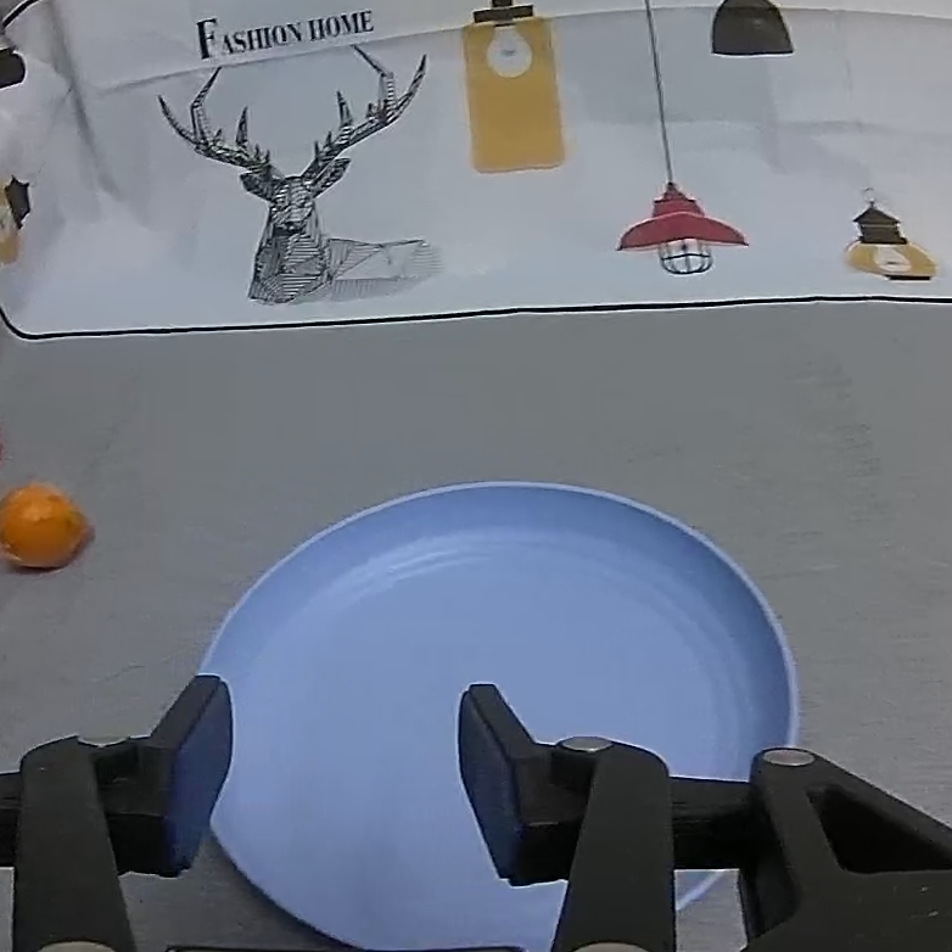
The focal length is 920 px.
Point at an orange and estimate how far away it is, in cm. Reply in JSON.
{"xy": [39, 526], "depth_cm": 38.9}
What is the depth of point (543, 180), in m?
0.555
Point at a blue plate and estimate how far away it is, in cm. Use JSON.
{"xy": [594, 609], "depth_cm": 32.8}
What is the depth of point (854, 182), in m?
0.506
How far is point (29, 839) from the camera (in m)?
0.075
